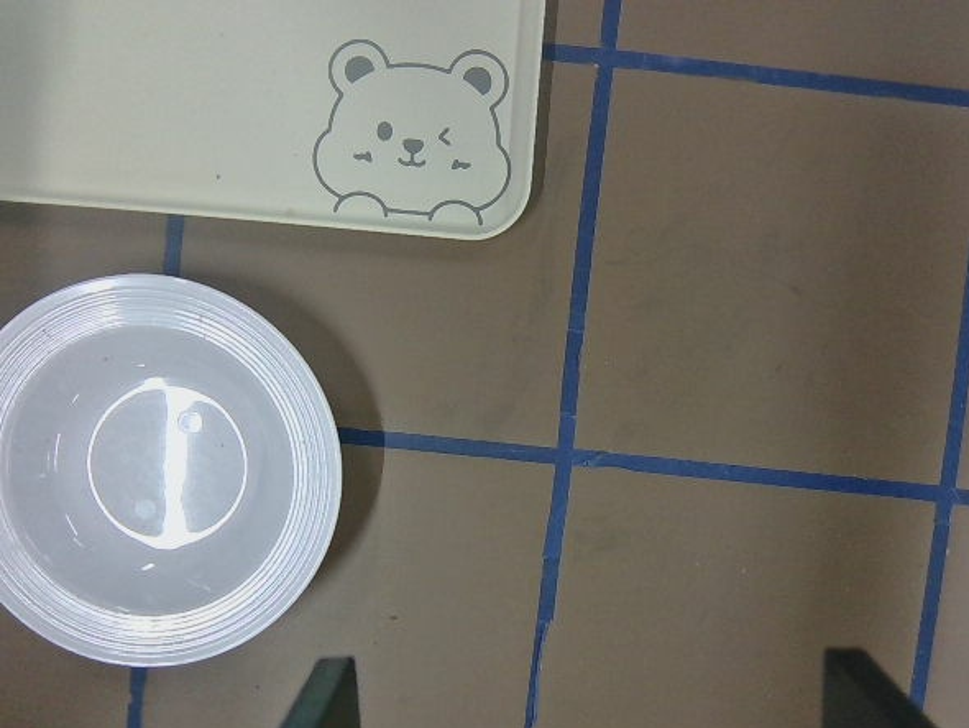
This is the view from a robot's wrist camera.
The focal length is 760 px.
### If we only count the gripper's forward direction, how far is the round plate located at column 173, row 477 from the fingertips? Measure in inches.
Around 12 inches forward.

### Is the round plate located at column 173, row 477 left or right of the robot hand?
Confirmed: left.

